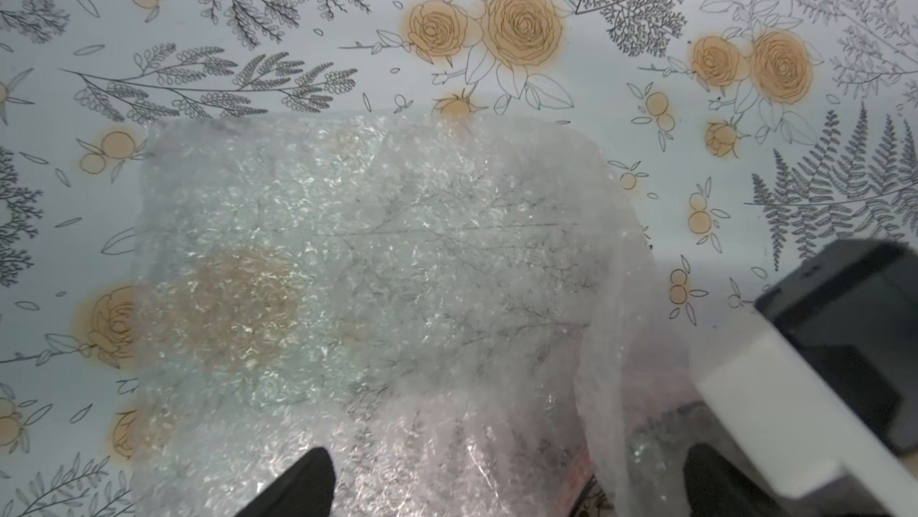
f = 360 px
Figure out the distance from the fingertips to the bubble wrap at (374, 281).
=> 0.093 m
